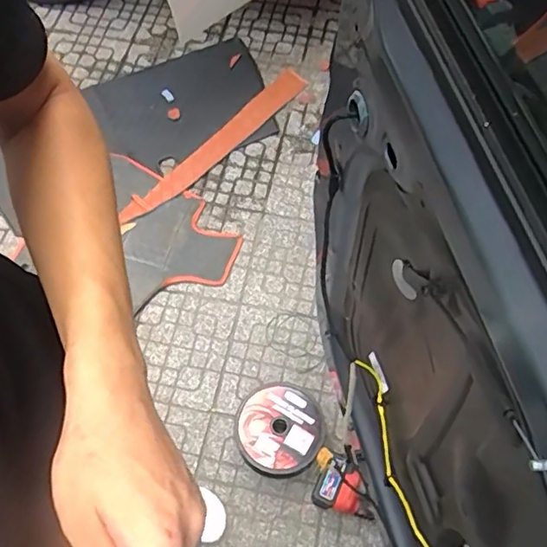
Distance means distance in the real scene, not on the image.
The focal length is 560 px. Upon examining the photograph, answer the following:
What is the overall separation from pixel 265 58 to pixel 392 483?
1.635 m

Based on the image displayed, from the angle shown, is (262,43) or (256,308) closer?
(256,308)

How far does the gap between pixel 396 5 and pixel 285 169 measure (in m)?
1.312

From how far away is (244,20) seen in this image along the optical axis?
212.0 centimetres

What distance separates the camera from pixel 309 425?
131.3cm

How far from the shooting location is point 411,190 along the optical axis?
0.526m

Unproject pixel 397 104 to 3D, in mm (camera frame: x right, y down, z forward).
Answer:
(110, -150, 501)

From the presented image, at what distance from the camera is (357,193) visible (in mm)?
690

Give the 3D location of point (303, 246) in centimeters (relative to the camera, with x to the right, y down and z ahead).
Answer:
(8.9, -8.1, 168.1)

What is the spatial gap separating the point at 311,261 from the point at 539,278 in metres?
1.278

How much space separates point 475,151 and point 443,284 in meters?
0.139

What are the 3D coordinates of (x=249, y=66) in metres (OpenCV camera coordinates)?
(-0.086, -0.749, 2.037)

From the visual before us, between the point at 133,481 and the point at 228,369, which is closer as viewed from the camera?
the point at 133,481

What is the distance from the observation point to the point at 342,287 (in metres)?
0.848

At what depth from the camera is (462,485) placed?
2.066 ft

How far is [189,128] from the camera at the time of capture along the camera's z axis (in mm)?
1883

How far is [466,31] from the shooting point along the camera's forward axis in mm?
414

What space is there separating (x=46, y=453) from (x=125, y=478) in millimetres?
135

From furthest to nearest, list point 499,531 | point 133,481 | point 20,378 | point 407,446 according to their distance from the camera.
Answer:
point 407,446 > point 499,531 > point 20,378 > point 133,481

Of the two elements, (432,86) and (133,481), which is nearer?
(133,481)

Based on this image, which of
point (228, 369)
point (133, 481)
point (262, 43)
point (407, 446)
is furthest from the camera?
point (262, 43)

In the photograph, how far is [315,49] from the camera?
2075 millimetres

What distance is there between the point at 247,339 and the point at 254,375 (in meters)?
0.105
